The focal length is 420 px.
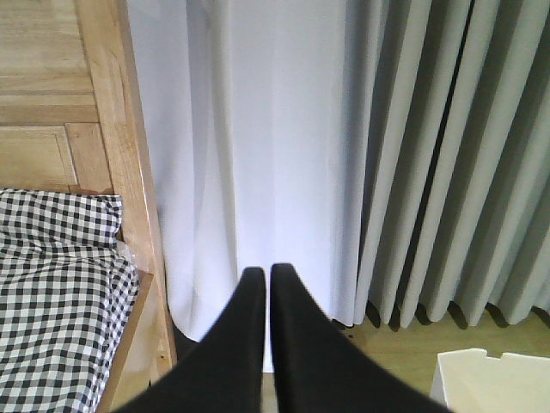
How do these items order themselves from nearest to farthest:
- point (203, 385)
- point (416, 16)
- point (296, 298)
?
point (203, 385) → point (296, 298) → point (416, 16)

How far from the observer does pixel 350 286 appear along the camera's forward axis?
1.214m

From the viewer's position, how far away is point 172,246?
97.4 cm

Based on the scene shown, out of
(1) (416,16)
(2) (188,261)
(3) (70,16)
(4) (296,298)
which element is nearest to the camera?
(4) (296,298)

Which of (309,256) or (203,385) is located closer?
(203,385)

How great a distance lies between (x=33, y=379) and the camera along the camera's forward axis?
569 millimetres

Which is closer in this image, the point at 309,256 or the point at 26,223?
the point at 26,223

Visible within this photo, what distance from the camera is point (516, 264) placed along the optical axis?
1261 mm

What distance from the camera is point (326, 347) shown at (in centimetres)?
7.8

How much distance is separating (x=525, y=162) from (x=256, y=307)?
1.144m

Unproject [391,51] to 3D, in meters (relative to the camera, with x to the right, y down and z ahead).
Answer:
(0.271, -0.299, 0.931)

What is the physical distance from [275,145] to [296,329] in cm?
83.4

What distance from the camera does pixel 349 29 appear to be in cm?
86.2

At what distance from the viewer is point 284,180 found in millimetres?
937

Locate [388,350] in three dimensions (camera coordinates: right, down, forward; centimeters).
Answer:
(35.7, 47.5, 126.4)

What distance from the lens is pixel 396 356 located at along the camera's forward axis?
49.16 inches

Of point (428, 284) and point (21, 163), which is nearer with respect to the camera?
point (21, 163)

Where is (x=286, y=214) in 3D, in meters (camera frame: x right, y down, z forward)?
(0.046, 0.059, 0.966)

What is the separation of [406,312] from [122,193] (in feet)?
2.910

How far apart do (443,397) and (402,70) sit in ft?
2.082

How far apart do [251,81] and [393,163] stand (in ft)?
1.388

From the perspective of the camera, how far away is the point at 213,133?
893 millimetres

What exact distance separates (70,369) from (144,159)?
1.282 feet
